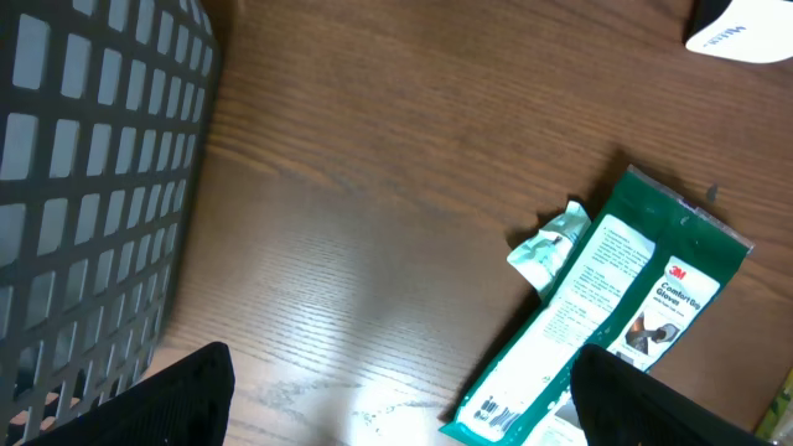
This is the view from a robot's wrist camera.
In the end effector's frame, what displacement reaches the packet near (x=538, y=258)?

12.5 centimetres right / 11.3 centimetres down / 23.6 centimetres forward

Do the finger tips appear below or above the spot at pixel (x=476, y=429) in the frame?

above

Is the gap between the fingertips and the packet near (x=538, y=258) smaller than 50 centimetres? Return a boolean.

true

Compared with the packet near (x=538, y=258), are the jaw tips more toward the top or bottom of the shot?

bottom

